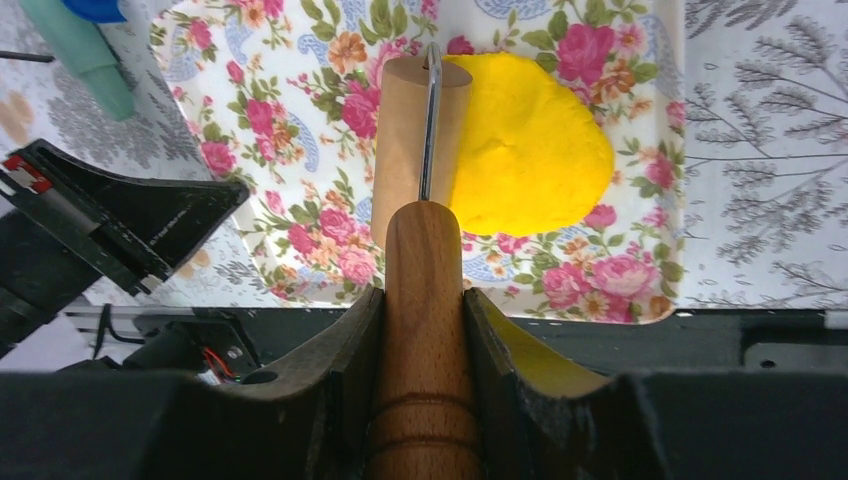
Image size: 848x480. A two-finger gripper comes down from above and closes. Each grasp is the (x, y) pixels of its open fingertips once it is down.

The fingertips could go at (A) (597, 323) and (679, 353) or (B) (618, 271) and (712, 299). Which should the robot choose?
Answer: B

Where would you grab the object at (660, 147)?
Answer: [[621, 243], [718, 288]]

